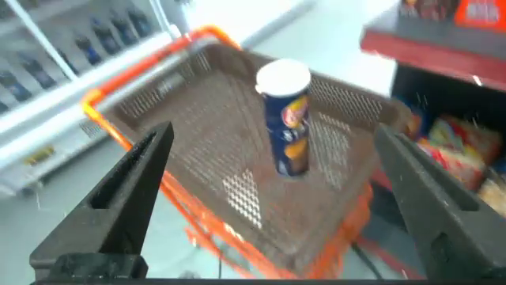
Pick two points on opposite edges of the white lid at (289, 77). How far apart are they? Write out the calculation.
Real span ≈ 7.1 cm
Opposite edges: (256, 77), (310, 77)
Span in pixels = 310 − 256 = 54 px
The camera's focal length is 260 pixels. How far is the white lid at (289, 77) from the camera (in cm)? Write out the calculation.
Distance = focal length × real span / span in pixels = 260 × 7.1 / 54 = 34.2 cm
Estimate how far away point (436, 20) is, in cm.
51.8
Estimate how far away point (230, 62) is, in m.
0.687
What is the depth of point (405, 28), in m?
0.530
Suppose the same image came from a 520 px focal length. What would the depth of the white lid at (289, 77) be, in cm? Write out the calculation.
Distance = focal length × real span / span in pixels = 520 × 7.1 / 54 = 68.4 cm
